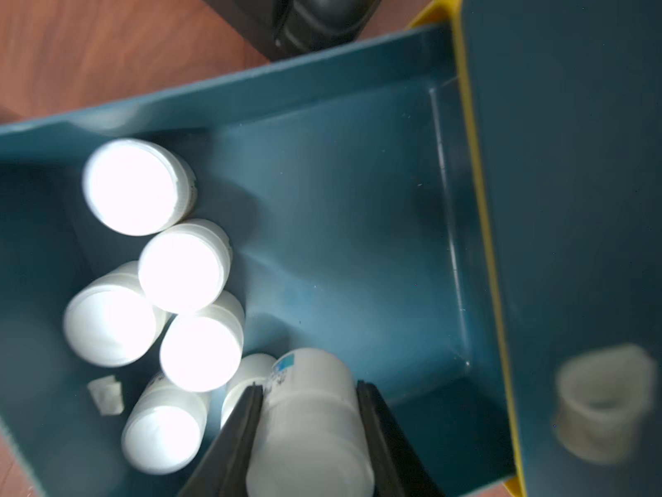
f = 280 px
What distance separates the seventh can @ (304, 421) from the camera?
It's about 6.9 centimeters away.
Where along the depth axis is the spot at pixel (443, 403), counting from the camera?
Roughly 18.4 centimeters from the viewpoint.
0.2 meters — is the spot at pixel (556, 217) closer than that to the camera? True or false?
True.
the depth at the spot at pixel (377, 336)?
About 18.0 centimeters from the camera.
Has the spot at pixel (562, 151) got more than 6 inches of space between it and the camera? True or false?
False.
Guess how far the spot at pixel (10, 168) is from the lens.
I'd estimate 9.7 centimeters.
